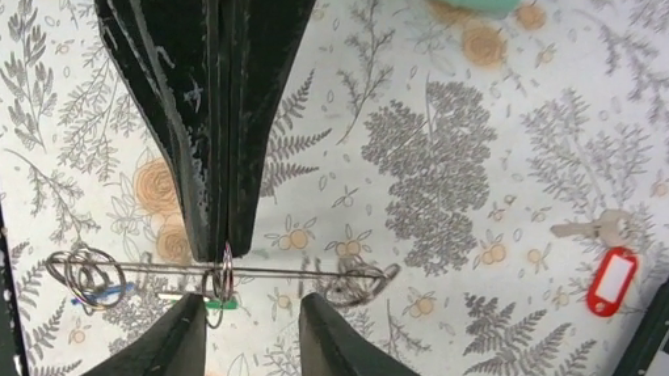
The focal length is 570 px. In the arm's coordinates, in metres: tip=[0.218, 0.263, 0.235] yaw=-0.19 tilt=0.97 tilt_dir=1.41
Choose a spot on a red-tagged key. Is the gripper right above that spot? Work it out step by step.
Red-tagged key: pixel (618, 267)
Spot straight below the gripper: (269, 294)
Gap right in the picture ~ 0.231 m
Gap up in the picture ~ 0.017 m
Picture right, in the arm's axes = (cos(yaw), sin(yaw)) = (cos(-0.19), sin(-0.19)) = (0.982, -0.189)
Picture up, in the arm's axes = (-sin(yaw), cos(yaw)) = (0.189, 0.982)
Move = gap right * picture right + gap up * picture up = 0.231 * (0.982, -0.189) + 0.017 * (0.189, 0.982) = (0.230, -0.027) m
Goal = tip + move = (0.218, 0.263) + (0.230, -0.027) = (0.448, 0.236) m
Length of the move = sqrt(0.230**2 + (-0.027)**2) = 0.232 m
Lined up (within 0.02 m)? 0.232 >= 0.02, so no
